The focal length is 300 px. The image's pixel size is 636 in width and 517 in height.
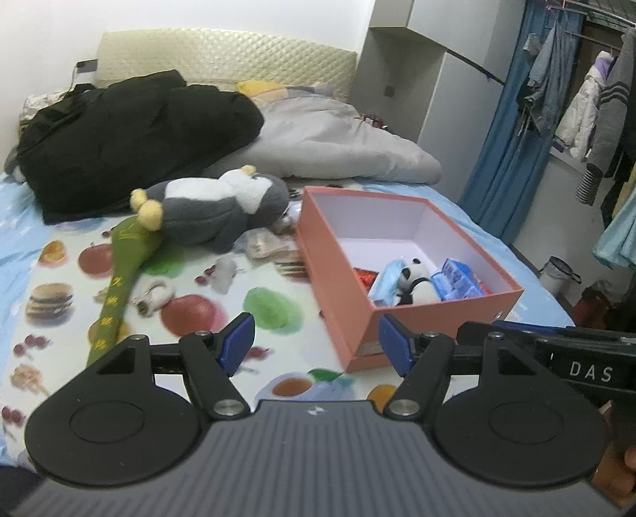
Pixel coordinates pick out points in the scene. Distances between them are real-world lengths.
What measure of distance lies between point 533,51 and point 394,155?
4.998 feet

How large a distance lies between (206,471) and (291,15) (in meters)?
2.259

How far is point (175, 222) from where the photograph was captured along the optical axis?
1.455ft

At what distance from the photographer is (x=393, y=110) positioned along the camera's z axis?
213.3 cm

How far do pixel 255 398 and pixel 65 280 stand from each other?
0.376m

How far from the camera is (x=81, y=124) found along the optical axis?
1.559ft

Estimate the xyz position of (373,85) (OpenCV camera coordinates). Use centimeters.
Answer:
(43.1, -126.3, 201.3)

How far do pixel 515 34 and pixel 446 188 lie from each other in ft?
5.117

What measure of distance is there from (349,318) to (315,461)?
13.10 inches

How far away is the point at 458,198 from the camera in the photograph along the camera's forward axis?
2.449 metres

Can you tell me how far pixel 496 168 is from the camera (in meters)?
2.097

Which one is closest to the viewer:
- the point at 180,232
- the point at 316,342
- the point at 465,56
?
the point at 316,342

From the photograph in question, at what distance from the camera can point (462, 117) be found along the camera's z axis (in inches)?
75.12

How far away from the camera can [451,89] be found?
1.730m

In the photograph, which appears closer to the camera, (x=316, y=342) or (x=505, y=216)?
(x=316, y=342)

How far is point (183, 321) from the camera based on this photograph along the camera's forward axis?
0.383 metres

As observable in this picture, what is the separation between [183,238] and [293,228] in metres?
0.245

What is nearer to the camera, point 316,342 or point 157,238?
point 316,342

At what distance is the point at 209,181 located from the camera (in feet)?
1.754

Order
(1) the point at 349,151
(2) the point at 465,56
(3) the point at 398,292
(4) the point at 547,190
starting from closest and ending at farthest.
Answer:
1. (3) the point at 398,292
2. (1) the point at 349,151
3. (2) the point at 465,56
4. (4) the point at 547,190

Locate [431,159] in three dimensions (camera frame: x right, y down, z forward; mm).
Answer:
(480, -386, 1159)

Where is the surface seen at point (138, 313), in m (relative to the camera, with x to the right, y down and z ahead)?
(-0.257, 0.091, 0.367)

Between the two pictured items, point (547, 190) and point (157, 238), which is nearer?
point (157, 238)
